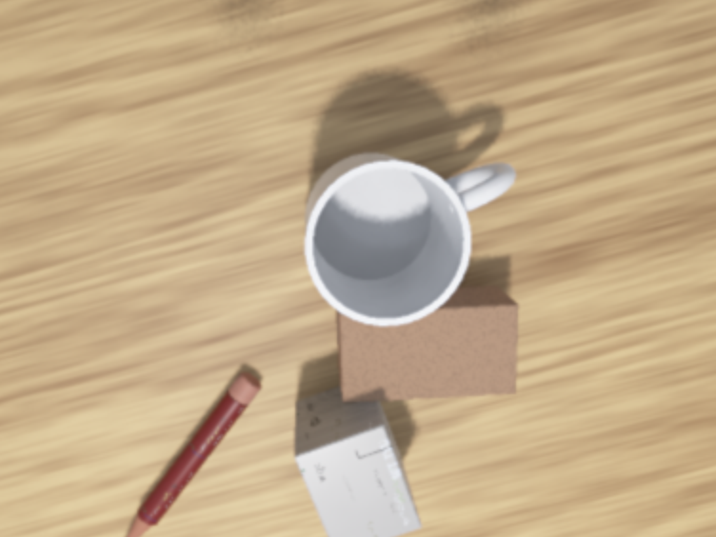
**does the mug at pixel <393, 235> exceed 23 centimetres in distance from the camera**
yep

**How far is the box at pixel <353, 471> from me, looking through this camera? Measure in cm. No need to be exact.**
Maybe 38 centimetres.

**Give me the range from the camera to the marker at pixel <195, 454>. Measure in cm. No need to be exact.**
Looks like 43 centimetres.

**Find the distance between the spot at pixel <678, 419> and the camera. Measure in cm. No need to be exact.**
Its depth is about 47 centimetres.

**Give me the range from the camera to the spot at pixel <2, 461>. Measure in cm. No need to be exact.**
Maybe 44 centimetres.

